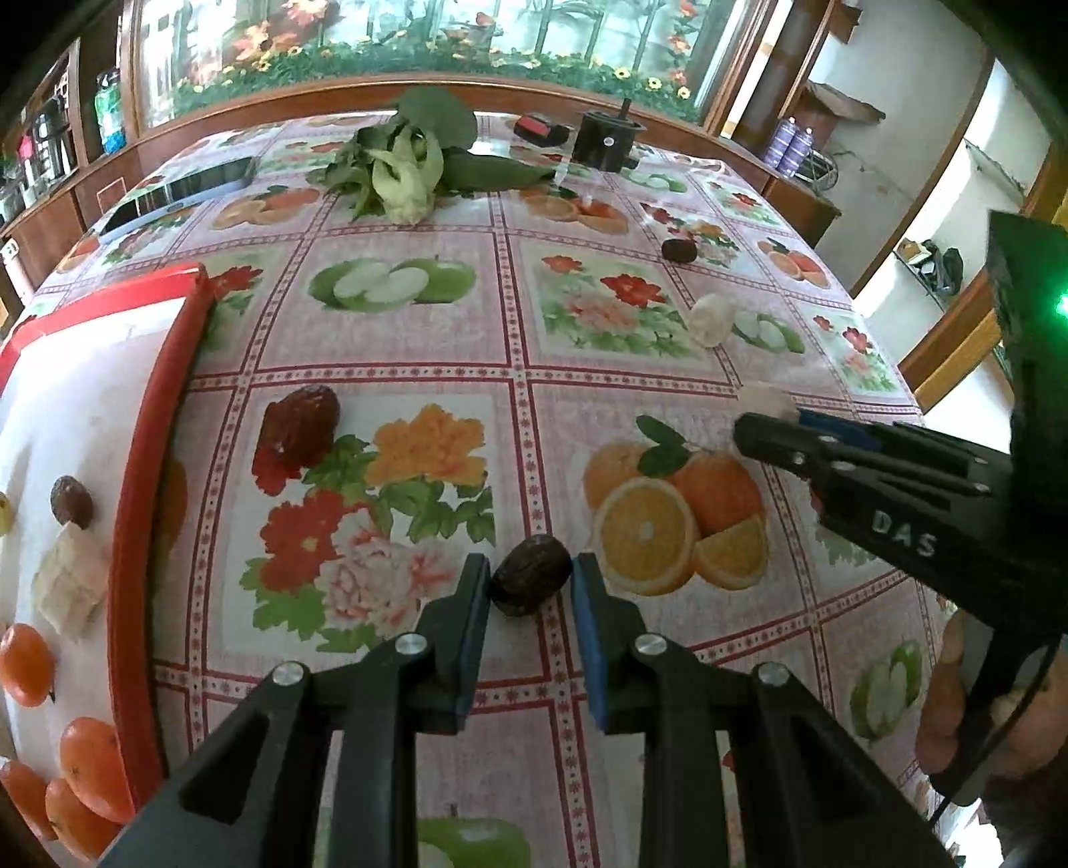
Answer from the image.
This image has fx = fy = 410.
Operator: Counting the dark brown date seen at (x=531, y=575) and the reddish date seen at (x=298, y=424), how many lie further right in the image than the reddish date seen at (x=298, y=424): one or none?
Robot: One.
Operator: Which side of the reddish date seen at (x=298, y=424) do I nudge, right or left, so it ends up closer to the middle of the image?
Robot: Left.
